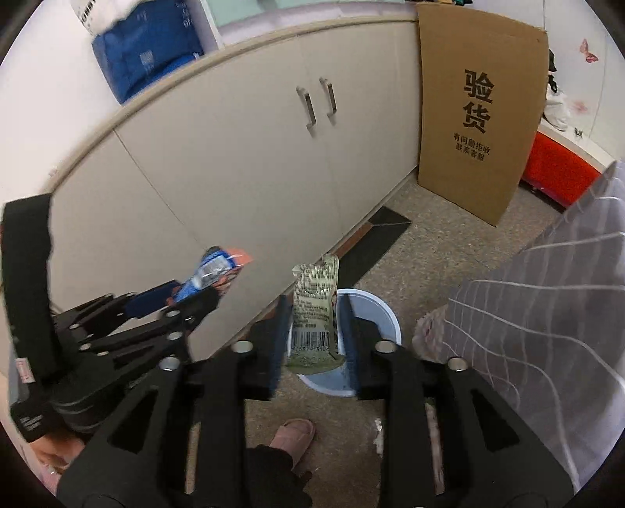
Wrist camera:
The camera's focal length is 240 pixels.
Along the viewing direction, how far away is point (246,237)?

55 centimeters

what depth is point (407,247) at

86 centimeters

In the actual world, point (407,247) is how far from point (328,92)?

62 centimeters

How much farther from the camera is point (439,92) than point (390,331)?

14 centimeters

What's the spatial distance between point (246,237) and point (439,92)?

78 centimeters

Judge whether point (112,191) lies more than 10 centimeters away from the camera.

Yep

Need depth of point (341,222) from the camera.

81 centimeters

